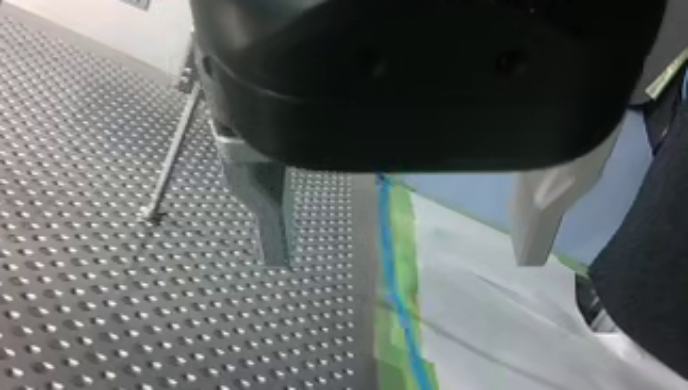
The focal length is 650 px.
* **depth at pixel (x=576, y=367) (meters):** 0.642
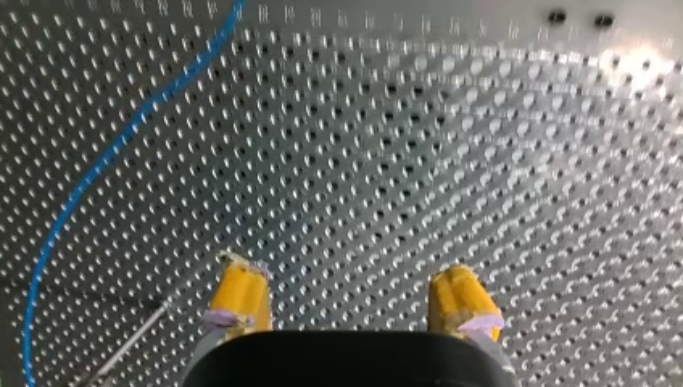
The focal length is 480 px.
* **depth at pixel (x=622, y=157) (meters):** 0.353
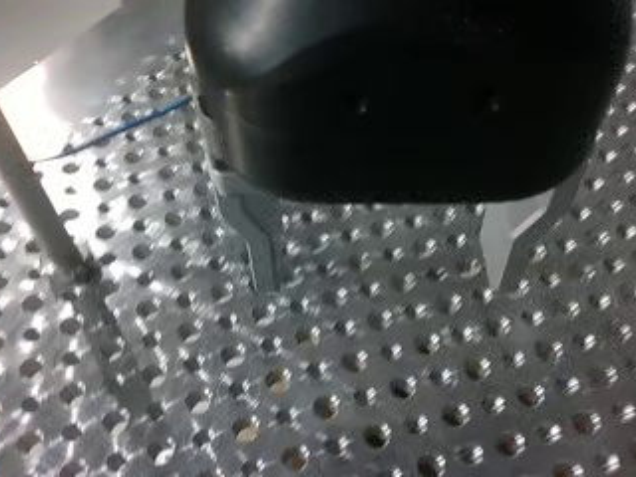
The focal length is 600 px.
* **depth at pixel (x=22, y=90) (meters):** 0.320
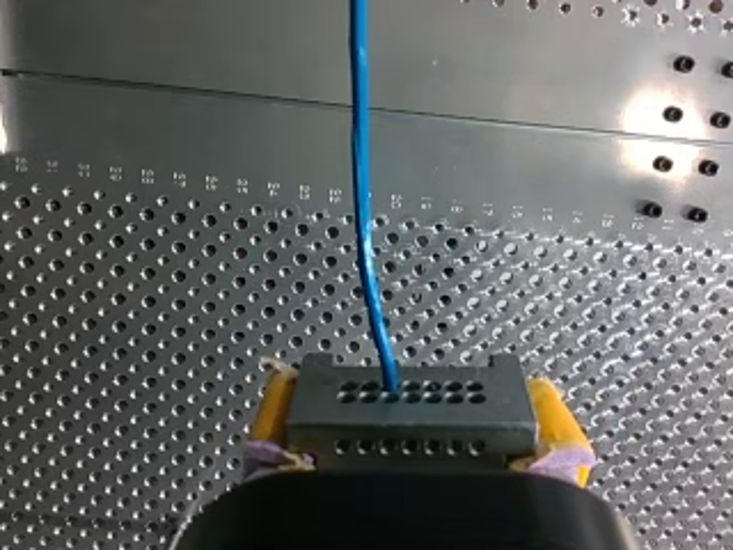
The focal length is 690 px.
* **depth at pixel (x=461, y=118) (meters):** 0.436
